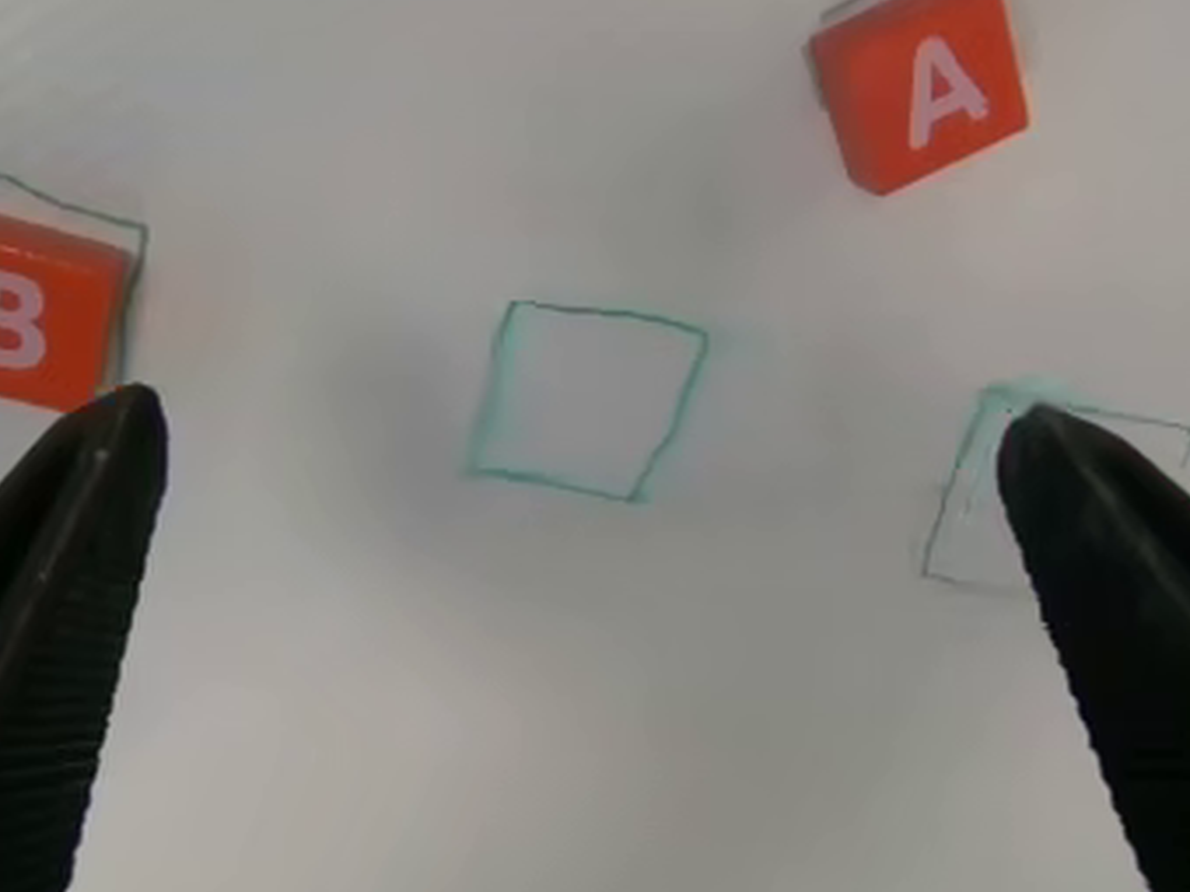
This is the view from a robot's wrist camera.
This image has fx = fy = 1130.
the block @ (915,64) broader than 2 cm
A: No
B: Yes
B
